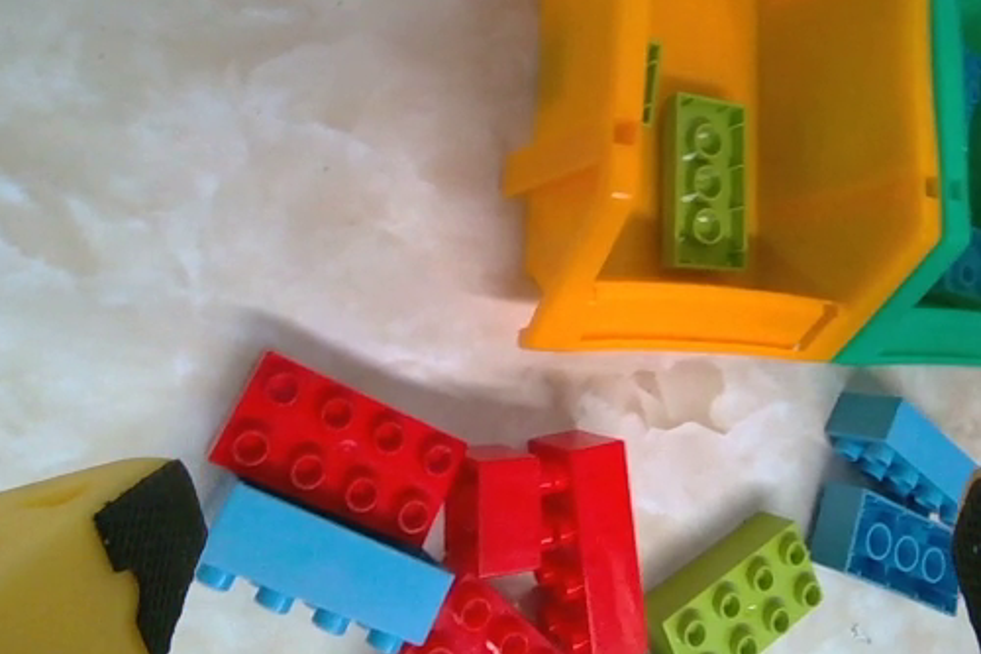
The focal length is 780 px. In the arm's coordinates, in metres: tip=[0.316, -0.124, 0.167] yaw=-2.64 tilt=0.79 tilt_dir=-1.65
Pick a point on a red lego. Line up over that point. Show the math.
Red lego: pixel (303, 438)
Spot straight below the gripper: (335, 421)
Error right in the image ≈ -0.008 m
Error up in the image ≈ -0.005 m
Image right, in the arm's axes = (cos(yaw), sin(yaw)) = (cos(-2.64), sin(-2.64)) = (-0.877, -0.481)
Image up, in the arm's axes = (-sin(yaw), cos(yaw)) = (0.481, -0.877)
Move = error right × image right + error up × image up = -0.008 × (-0.877, -0.481) + (-0.005) × (0.481, -0.877) = (0.005, 0.008) m
New position = tip + move = (0.316, -0.124) + (0.005, 0.008) = (0.321, -0.116) m
Distance to move = √(0.005² + 0.008²) = 0.009 m
Lined up to begin with (within 0.02 m)? 0.009 < 0.02, so yes
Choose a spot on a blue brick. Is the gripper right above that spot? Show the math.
Blue brick: pixel (866, 537)
Spot straight below the gripper: (335, 421)
Error right in the image ≈ 0.198 m
Error up in the image ≈ -0.048 m
Image right, in the arm's axes = (cos(yaw), sin(yaw)) = (cos(-2.64), sin(-2.64)) = (-0.877, -0.481)
Image up, in the arm's axes = (-sin(yaw), cos(yaw)) = (0.481, -0.877)
Move = error right × image right + error up × image up = 0.198 × (-0.877, -0.481) + (-0.048) × (0.481, -0.877) = (-0.197, -0.053) m
New position = tip + move = (0.316, -0.124) + (-0.197, -0.053) = (0.119, -0.177) m
Distance to move = √((-0.197)² + (-0.053)²) = 0.204 m
Lined up (within 0.02 m)? 0.204 ≥ 0.02, so no
